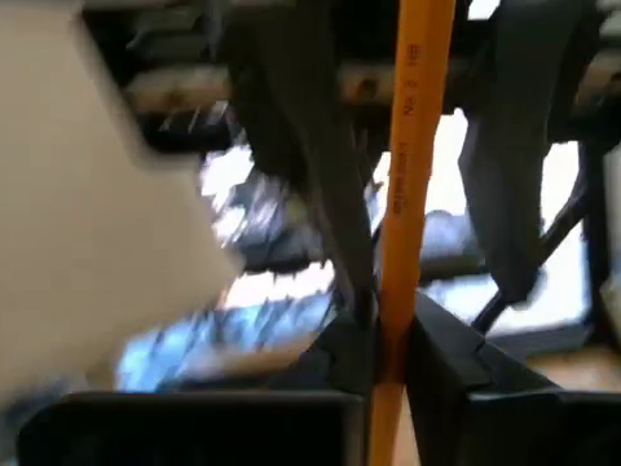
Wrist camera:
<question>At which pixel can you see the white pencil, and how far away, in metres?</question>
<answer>I can't find the white pencil in this picture.</answer>
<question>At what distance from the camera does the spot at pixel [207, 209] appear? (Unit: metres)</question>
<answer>0.347 m</answer>
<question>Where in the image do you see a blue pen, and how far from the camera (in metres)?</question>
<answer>I can't see the blue pen here.</answer>
